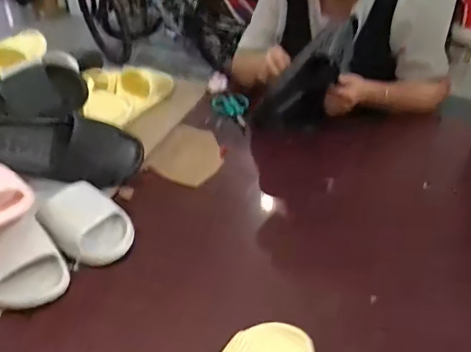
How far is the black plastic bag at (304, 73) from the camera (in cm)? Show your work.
Opposite edges: (355, 17), (258, 128)
Physical size ≈ 30.2 cm
Size in pixels = √((355 − 258)² + (128 − 17)²) = 147 px
Focal length ≈ 460 px
Depth = focal length × physical size / size in pixels = 460 × 30.2 / 147 = 94.5 cm
